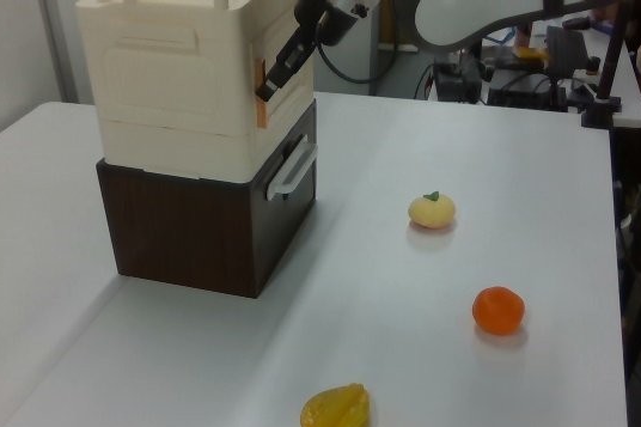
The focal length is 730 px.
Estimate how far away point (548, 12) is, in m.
0.791
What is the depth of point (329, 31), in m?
0.929
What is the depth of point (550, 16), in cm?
79.5
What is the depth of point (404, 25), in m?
0.829
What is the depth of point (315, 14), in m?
0.918
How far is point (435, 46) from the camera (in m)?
0.823
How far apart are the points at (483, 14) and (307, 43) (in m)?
0.240
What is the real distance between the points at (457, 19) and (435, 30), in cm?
2.5
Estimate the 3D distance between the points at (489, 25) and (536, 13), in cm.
5.0
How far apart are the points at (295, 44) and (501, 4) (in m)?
0.270
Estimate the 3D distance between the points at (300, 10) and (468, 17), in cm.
23.4
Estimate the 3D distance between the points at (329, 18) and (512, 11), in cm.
23.0
